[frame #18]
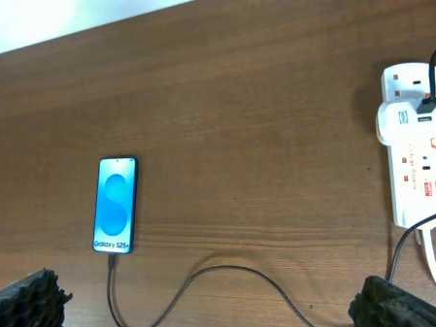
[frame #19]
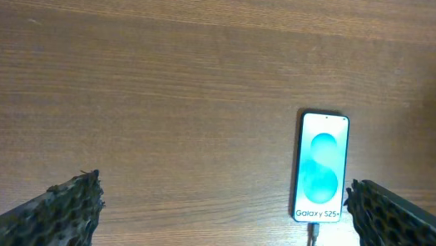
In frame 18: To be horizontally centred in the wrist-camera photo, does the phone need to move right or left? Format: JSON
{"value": "right"}
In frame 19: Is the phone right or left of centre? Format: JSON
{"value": "right"}
